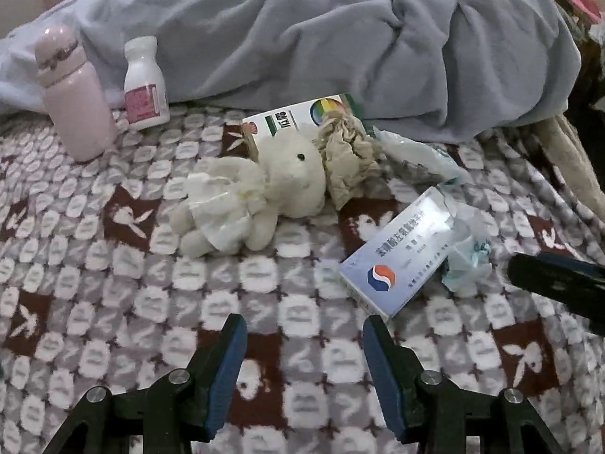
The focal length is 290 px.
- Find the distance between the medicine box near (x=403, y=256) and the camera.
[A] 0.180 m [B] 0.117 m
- [A] 0.180 m
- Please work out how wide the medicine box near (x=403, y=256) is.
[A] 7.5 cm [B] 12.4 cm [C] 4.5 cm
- [C] 4.5 cm
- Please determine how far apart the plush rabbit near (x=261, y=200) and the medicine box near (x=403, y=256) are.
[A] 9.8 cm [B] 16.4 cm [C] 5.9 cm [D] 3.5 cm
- [A] 9.8 cm
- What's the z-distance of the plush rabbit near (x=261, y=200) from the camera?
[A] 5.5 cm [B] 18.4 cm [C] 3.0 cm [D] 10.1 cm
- [B] 18.4 cm
